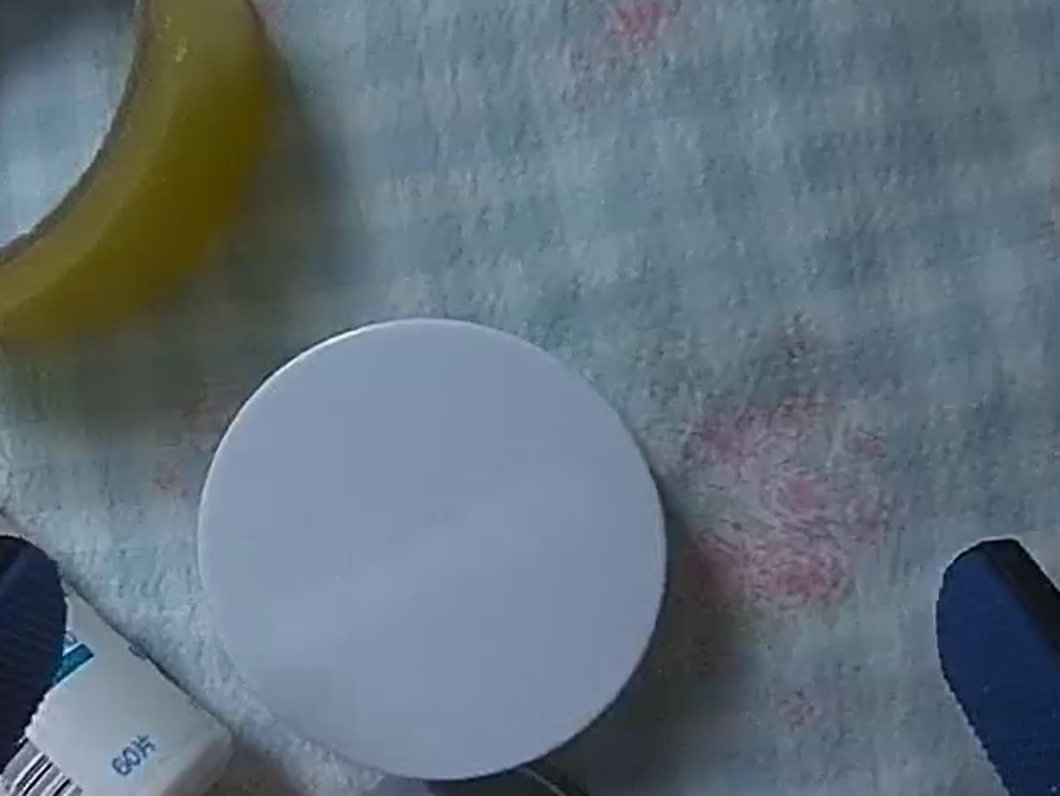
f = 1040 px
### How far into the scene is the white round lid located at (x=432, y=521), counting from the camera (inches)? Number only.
6.2

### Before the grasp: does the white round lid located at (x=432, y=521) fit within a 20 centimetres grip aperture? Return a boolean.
true

